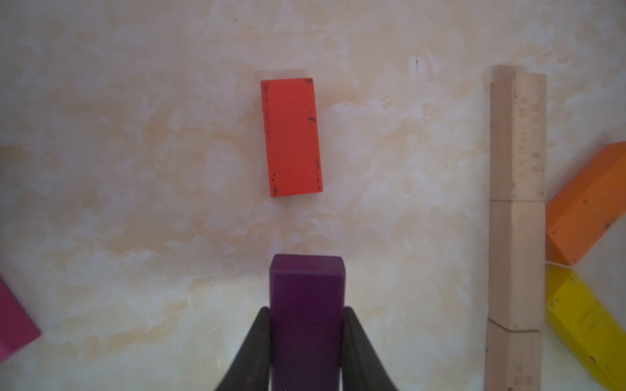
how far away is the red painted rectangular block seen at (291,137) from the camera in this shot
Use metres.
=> The red painted rectangular block seen at (291,137) sits about 0.122m away.
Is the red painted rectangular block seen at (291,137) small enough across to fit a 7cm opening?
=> yes
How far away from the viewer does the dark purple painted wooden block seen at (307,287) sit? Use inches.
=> The camera is 3.2in from the dark purple painted wooden block seen at (307,287).
